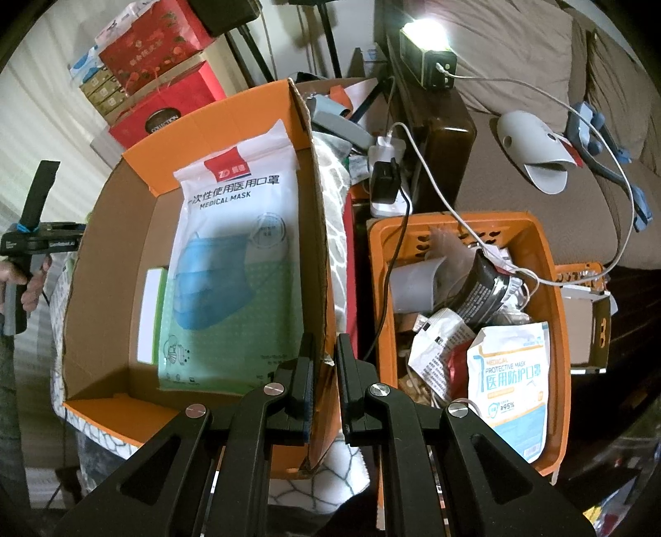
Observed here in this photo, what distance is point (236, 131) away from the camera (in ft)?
0.77

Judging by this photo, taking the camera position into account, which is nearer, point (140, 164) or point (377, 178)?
point (140, 164)

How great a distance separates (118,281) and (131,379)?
0.11m

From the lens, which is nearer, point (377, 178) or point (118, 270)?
point (118, 270)

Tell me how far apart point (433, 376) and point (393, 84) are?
630 mm

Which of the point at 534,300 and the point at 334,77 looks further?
the point at 334,77

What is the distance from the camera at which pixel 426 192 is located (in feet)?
1.24

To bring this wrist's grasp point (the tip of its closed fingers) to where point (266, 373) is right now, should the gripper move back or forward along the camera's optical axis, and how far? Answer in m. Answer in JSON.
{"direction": "forward", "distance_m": 0.044}

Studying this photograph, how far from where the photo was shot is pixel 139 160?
23.4 centimetres

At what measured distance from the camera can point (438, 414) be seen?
0.225 feet

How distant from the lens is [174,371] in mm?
182

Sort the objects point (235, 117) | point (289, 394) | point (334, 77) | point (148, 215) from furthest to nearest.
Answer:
point (334, 77) > point (148, 215) > point (235, 117) > point (289, 394)

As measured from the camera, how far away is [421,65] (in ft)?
0.92

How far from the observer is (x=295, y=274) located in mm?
199

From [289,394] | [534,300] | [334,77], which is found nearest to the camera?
[289,394]

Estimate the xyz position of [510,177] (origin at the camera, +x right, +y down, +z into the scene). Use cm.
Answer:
(39.6, -20.8, 40.5)

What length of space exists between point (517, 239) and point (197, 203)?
405 mm

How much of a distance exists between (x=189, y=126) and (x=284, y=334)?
242 millimetres

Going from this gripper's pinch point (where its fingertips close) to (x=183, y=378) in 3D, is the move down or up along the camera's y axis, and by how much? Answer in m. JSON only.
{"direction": "down", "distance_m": 0.051}

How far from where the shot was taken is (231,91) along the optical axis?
0.58 metres

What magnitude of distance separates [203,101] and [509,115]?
2.420 feet

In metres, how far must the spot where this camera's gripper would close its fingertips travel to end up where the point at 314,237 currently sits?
0.10

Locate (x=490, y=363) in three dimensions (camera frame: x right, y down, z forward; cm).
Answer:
(16.0, 8.6, 19.8)

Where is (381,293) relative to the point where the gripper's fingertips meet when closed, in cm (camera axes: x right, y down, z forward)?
(5.9, -1.7, 13.7)

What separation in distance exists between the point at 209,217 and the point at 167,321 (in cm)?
10.8

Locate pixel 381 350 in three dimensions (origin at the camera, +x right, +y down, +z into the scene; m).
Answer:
(0.057, 0.075, 0.244)

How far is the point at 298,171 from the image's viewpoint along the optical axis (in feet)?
0.78
